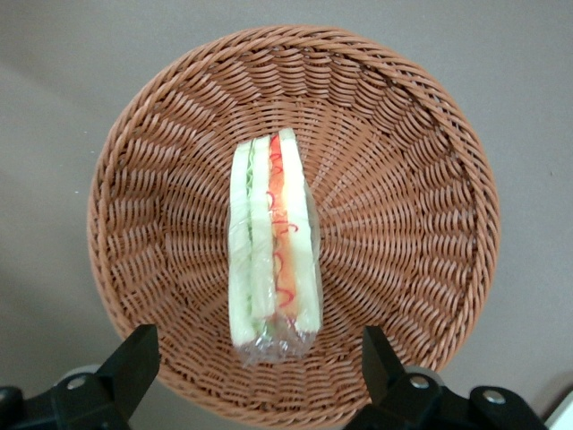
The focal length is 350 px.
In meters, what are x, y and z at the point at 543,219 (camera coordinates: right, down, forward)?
(0.214, 0.000, 0.291)

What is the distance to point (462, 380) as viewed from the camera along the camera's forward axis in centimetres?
31.5

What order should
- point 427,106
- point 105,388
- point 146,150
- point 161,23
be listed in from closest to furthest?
1. point 105,388
2. point 427,106
3. point 146,150
4. point 161,23

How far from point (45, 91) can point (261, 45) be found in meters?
0.201

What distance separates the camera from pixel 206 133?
0.923 feet

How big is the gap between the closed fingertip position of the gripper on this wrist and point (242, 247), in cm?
5.3

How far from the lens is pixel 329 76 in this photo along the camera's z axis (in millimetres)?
250

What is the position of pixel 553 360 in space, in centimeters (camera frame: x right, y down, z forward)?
(23.6, 12.5, 30.8)

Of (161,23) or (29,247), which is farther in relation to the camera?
(29,247)

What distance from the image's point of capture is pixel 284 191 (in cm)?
20.4

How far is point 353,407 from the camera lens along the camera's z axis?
0.866ft

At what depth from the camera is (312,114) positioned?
27.5cm

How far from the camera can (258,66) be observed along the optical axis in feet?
0.806

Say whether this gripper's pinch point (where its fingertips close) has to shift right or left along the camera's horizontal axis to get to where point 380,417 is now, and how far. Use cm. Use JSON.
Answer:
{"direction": "right", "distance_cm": 3.4}

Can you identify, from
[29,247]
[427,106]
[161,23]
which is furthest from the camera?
[29,247]

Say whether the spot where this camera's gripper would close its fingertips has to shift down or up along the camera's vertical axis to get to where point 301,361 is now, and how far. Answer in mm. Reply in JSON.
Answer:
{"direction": "down", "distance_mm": 70}

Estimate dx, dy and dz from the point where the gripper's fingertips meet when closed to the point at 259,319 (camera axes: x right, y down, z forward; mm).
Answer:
(-3, -1, 15)

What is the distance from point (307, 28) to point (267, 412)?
279 mm

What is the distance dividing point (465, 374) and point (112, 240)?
12.73 inches

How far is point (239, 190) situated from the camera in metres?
0.216

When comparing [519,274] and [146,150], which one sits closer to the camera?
[146,150]

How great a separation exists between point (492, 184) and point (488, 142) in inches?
2.76

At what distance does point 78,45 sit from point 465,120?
30.7 cm

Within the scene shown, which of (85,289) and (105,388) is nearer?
(105,388)

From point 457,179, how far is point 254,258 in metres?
0.156

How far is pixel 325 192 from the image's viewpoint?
28.0cm

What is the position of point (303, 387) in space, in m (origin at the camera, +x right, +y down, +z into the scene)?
(0.012, 0.137, 0.283)
